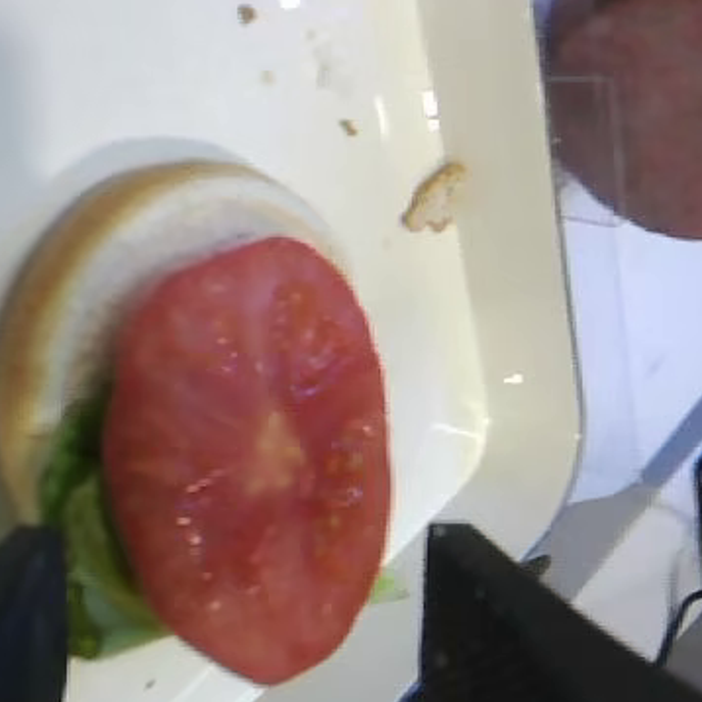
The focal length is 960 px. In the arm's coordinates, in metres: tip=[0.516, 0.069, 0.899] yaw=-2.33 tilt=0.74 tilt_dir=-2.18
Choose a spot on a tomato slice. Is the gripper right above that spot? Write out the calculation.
Tomato slice: pixel (244, 434)
Where the gripper would land: (50, 489)
Error right in the picture: about 0.027 m
Error up in the picture: about 0.008 m
Picture right, in the arm's axes = (cos(yaw), sin(yaw)) = (cos(-2.33), sin(-2.33)) = (-0.688, -0.725)
Picture up, in the arm's axes = (-sin(yaw), cos(yaw)) = (0.725, -0.688)
Move = error right * picture right + error up * picture up = 0.027 * (-0.688, -0.725) + 0.008 * (0.725, -0.688) = (-0.013, -0.025) m
Goal = tip + move = (0.516, 0.069) + (-0.013, -0.025) = (0.503, 0.044) m
Distance to move = sqrt((-0.013)^2 + (-0.025)^2) = 0.028 m
Lined up (within 0.02 m)? 0.028 >= 0.02, so no
